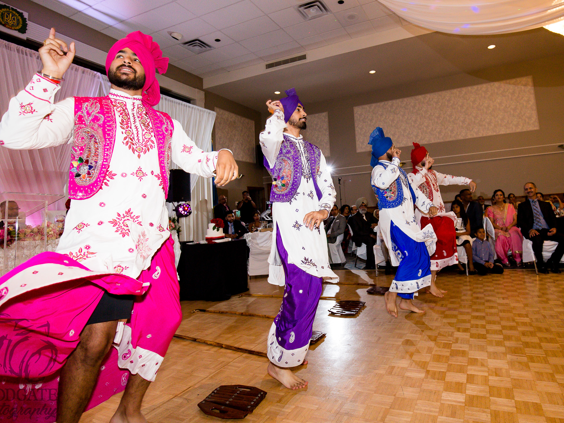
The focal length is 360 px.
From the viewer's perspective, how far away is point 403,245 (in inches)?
132

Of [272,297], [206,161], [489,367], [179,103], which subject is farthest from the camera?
[179,103]

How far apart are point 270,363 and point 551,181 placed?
30.0ft

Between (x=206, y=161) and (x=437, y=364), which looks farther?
(x=437, y=364)

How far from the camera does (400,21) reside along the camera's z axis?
665 centimetres

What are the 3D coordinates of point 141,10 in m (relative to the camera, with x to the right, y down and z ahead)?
(-2.23, -3.18, 5.63)

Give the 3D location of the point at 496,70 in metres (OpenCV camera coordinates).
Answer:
(5.27, -3.47, 8.88)

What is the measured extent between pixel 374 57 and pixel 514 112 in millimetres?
3846

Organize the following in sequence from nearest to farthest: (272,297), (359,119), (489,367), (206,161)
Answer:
(206,161), (489,367), (272,297), (359,119)

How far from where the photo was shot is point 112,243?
121 cm

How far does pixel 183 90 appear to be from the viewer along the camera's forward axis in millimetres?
7952

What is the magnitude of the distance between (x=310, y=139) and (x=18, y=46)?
24.1 ft

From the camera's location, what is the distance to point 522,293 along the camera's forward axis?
4065 millimetres

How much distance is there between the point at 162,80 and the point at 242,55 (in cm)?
177

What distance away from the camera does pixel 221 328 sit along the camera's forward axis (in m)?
3.23

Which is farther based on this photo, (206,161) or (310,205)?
(310,205)

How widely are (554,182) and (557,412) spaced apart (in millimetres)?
8731

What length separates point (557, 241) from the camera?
5438 mm

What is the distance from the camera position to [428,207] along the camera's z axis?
368cm

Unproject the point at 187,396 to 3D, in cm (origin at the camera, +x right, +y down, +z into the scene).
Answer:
(-51, 101, 194)

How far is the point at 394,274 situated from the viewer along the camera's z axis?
6.08 m

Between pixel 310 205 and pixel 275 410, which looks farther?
pixel 310 205

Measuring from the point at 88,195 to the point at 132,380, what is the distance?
0.76 meters
